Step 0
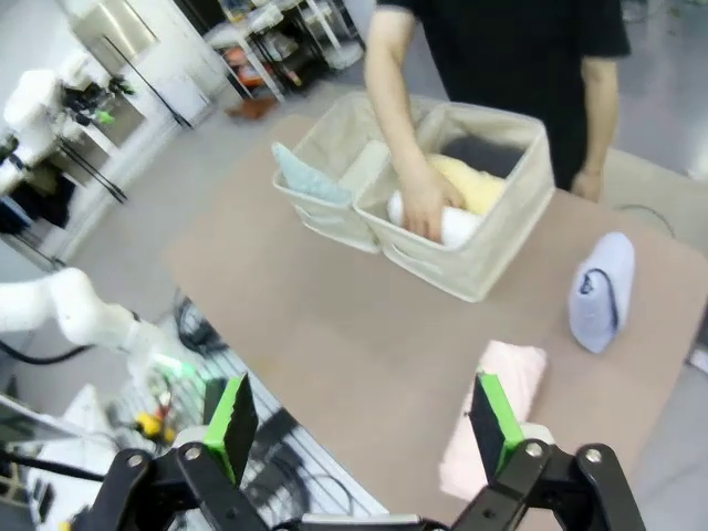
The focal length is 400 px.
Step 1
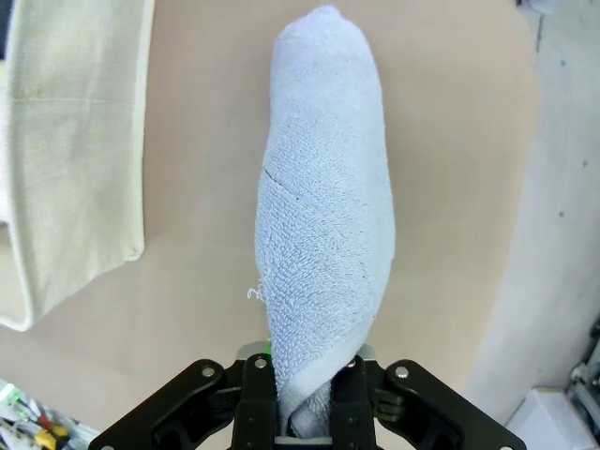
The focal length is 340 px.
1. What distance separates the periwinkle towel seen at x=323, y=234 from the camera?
~11.9 centimetres
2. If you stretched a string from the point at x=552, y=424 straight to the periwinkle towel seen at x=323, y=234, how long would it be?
~178.3 centimetres
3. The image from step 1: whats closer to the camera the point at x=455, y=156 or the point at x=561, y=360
the point at x=455, y=156
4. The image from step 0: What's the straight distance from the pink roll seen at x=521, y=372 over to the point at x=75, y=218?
~429.0 centimetres
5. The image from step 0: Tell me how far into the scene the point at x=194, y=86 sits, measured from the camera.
~353.4 centimetres
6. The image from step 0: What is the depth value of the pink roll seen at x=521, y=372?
~47.3 centimetres
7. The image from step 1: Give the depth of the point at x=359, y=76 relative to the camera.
~16.6 centimetres
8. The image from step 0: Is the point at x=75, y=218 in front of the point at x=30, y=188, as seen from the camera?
nope
